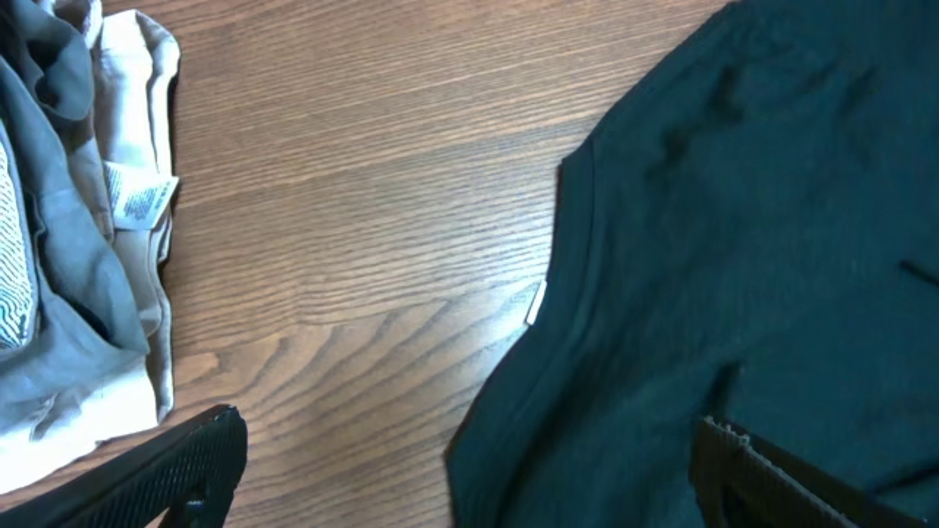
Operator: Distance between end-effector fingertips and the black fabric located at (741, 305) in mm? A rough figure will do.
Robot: 225 mm.
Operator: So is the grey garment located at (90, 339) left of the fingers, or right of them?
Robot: Left.
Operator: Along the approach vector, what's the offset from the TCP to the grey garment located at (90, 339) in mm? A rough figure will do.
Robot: 85 mm.
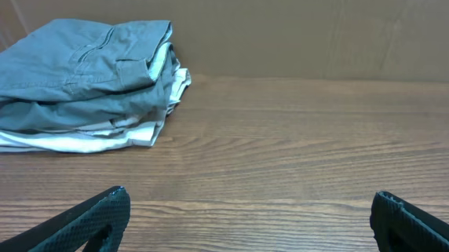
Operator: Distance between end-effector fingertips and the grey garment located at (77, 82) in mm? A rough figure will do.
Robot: 343 mm.
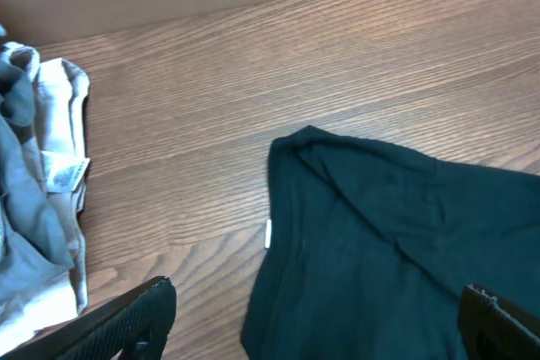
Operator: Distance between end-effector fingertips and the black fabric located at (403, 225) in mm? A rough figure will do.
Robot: 225 mm.
